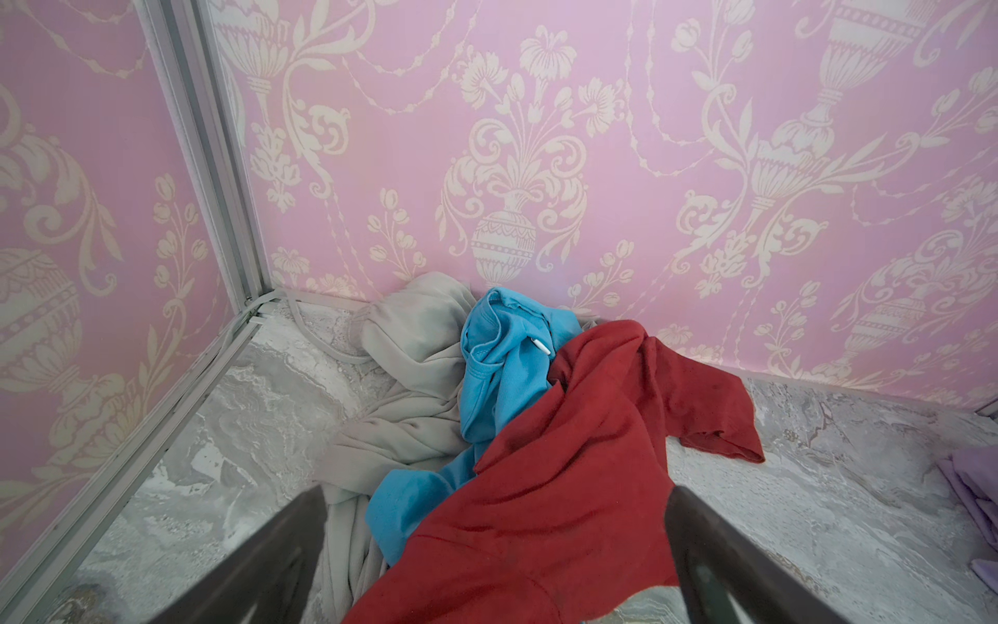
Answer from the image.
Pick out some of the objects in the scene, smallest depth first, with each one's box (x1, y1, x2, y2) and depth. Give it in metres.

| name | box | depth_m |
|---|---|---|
| red cloth | [344, 321, 764, 624] | 0.249 |
| blue garment | [365, 287, 582, 565] | 0.322 |
| beige cloth | [316, 273, 476, 622] | 0.371 |

